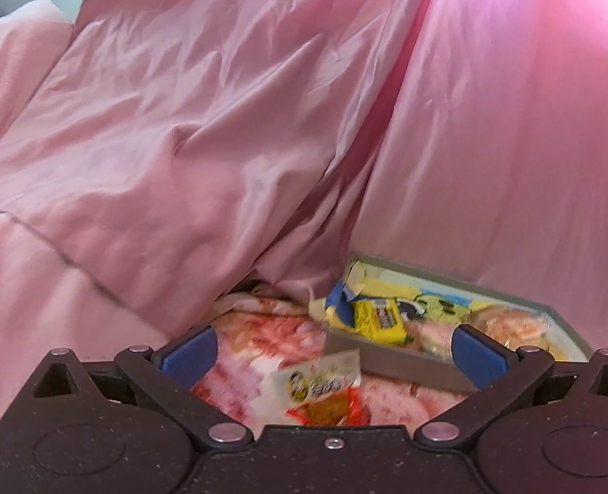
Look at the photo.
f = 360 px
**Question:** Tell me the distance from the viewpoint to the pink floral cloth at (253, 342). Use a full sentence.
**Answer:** The camera's distance to the pink floral cloth at (253, 342) comes out to 0.334 m.

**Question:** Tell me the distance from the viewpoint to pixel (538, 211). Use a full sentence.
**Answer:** The camera's distance to pixel (538, 211) comes out to 0.489 m.

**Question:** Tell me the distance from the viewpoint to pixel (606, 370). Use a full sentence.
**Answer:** The camera's distance to pixel (606, 370) comes out to 0.068 m.

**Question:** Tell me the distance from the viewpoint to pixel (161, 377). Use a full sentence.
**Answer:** The camera's distance to pixel (161, 377) comes out to 0.080 m.

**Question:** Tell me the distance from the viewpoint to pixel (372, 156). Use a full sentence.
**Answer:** The camera's distance to pixel (372, 156) comes out to 0.495 m.

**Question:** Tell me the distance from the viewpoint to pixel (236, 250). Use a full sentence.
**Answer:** The camera's distance to pixel (236, 250) comes out to 0.334 m.

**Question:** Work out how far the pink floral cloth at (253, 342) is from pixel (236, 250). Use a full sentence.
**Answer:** The distance of the pink floral cloth at (253, 342) from pixel (236, 250) is about 0.089 m.

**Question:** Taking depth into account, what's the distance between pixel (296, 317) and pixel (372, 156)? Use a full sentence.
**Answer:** A string stretched from pixel (296, 317) to pixel (372, 156) would measure 0.255 m.

